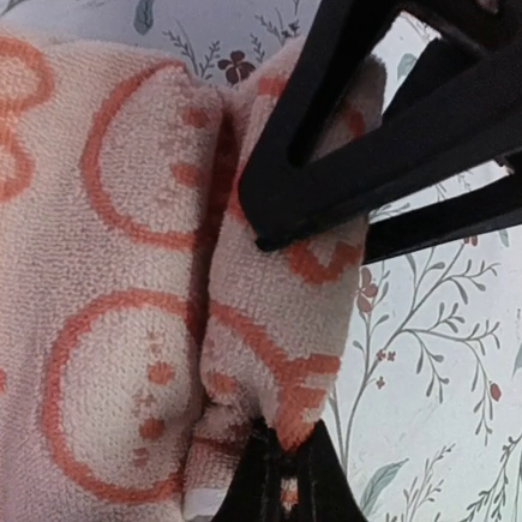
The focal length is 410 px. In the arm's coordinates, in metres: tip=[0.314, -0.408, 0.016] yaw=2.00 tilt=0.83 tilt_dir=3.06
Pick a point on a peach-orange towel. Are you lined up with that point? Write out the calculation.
Peach-orange towel: pixel (103, 327)
Going straight down, the gripper lands at: (258, 421)
Gap right in the picture ~ -0.045 m
Gap up in the picture ~ 0.026 m
Picture right, in the arm's axes = (cos(yaw), sin(yaw)) = (cos(2.00), sin(2.00)) = (-0.416, 0.909)
Picture up, in the arm's axes = (-sin(yaw), cos(yaw)) = (-0.909, -0.416)
Move = gap right * picture right + gap up * picture up = -0.045 * (-0.416, 0.909) + 0.026 * (-0.909, -0.416) = (-0.005, -0.052) m
New position = tip + move = (0.314, -0.408) + (-0.005, -0.052) = (0.309, -0.460) m
Length of the move = sqrt((-0.005)**2 + (-0.052)**2) = 0.052 m
Lined up (within 0.02 m)? 0.052 >= 0.02, so no
